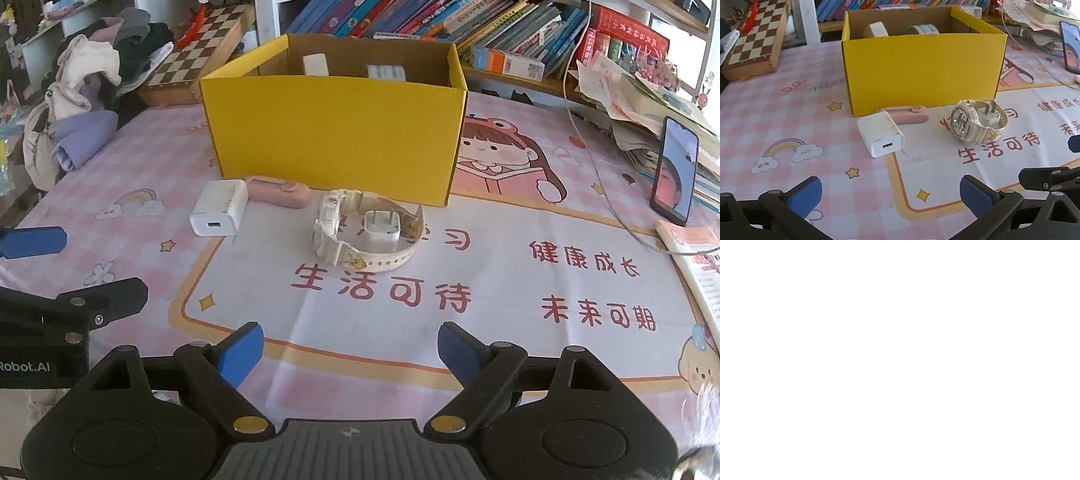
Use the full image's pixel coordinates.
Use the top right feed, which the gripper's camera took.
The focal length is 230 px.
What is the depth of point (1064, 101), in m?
0.36
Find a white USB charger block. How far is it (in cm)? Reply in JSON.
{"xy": [880, 136], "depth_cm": 26.7}
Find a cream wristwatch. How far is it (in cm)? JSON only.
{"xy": [975, 123], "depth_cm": 26.1}
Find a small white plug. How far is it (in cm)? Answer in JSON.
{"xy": [990, 113], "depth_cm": 29.1}
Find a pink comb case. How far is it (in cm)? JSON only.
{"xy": [909, 114], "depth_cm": 31.5}
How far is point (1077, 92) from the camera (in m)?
0.39
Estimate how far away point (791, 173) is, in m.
0.26
